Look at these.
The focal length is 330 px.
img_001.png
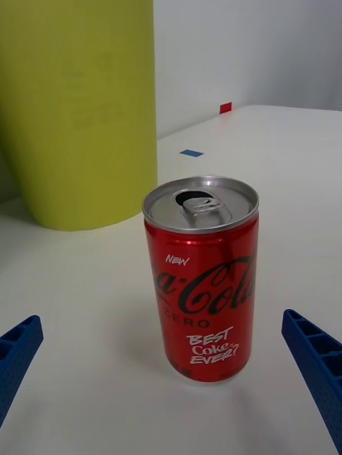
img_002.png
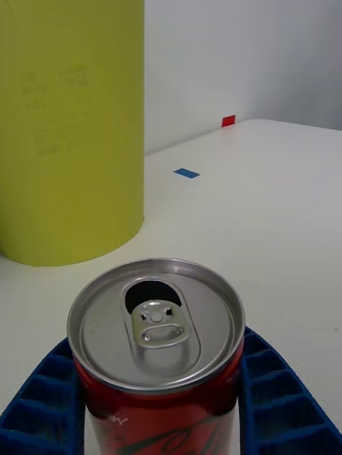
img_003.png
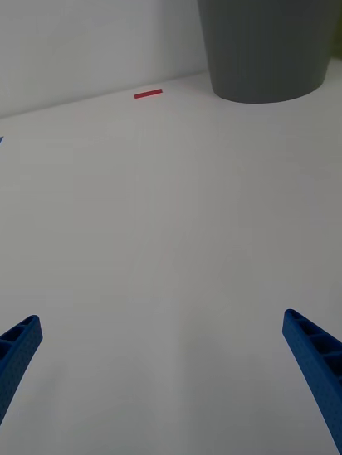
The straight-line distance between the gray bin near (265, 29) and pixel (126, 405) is 39.3 cm.
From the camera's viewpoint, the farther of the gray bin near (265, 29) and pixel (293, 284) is the gray bin near (265, 29).
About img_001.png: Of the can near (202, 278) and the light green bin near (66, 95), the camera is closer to the can.
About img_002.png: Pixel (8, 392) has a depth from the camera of 18.7 cm.
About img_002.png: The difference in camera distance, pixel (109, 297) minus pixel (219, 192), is -29.5 cm.
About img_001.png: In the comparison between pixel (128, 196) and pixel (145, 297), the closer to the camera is pixel (145, 297).
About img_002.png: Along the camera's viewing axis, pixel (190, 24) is 50.4 cm out.
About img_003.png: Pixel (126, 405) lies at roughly 17.3 cm from the camera.
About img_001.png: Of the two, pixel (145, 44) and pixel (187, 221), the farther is pixel (145, 44).
